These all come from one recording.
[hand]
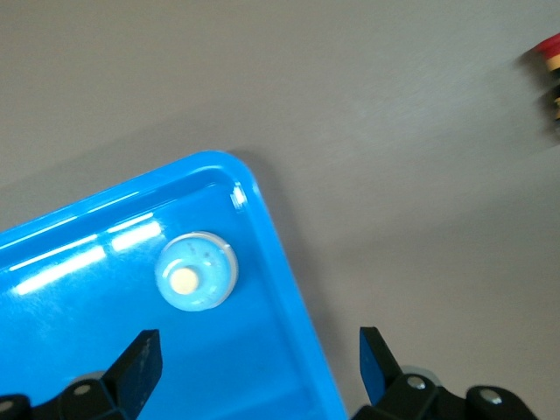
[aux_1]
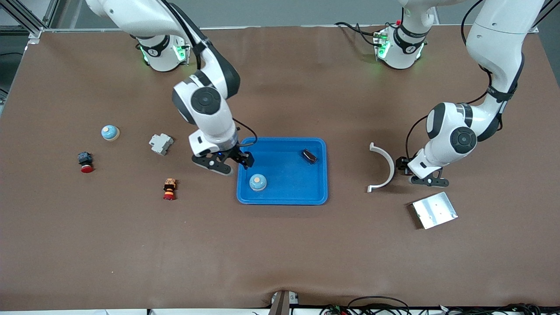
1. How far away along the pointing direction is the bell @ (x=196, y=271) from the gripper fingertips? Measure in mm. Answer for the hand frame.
Around 92 millimetres to go.
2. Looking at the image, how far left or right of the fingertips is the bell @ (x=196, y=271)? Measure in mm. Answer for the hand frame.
It comes to 53 millimetres to the left.
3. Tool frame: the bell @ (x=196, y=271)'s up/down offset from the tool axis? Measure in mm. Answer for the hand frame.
The bell @ (x=196, y=271) is 4 millimetres up.
